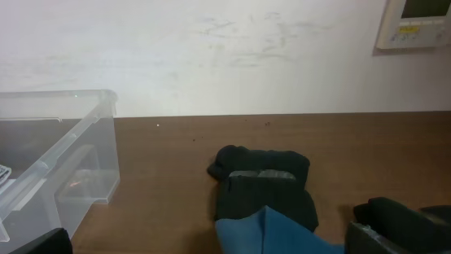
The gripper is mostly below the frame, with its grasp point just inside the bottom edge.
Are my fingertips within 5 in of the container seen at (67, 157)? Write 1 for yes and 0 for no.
0
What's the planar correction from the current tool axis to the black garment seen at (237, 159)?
2.4 in right, then 4.5 in down.
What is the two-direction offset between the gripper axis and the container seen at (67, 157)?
5.1 in left, then 1.9 in down.
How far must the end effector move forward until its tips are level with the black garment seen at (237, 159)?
11.3 in.
